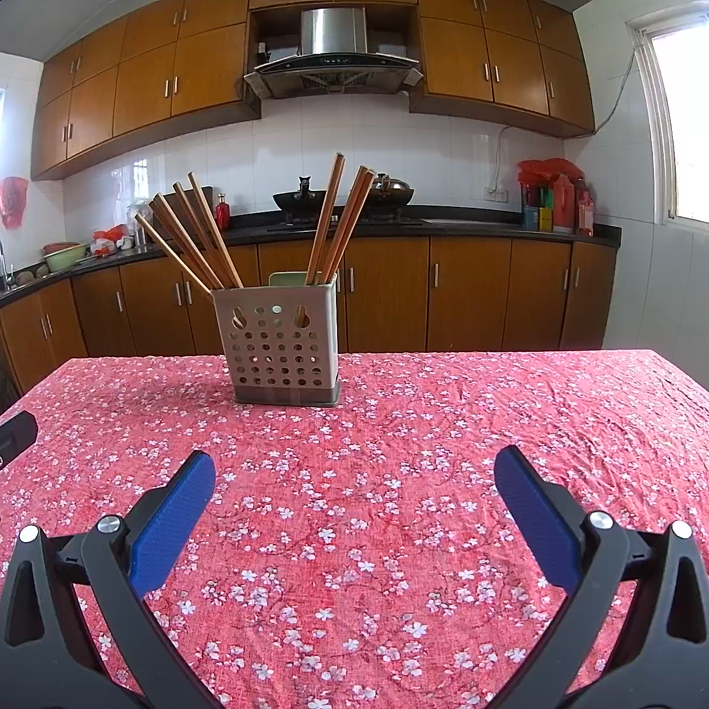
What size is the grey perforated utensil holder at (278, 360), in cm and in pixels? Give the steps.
Actual span ≈ 15.6 cm
Opposite edges: (273, 274), (279, 404)
Span in pixels = √((279 − 273)² + (404 − 274)²) = 130 px
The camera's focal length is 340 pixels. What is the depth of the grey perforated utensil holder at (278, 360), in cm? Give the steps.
Depth = focal length × actual span ÷ span in pixels = 340 × 15.6 ÷ 130 = 40.8 cm
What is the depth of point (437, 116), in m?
1.657
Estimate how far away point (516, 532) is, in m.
0.213
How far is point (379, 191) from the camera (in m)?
1.507
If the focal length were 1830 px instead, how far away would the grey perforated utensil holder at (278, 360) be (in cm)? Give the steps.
Depth = focal length × actual span ÷ span in pixels = 1830 × 15.6 ÷ 130 = 219.6 cm
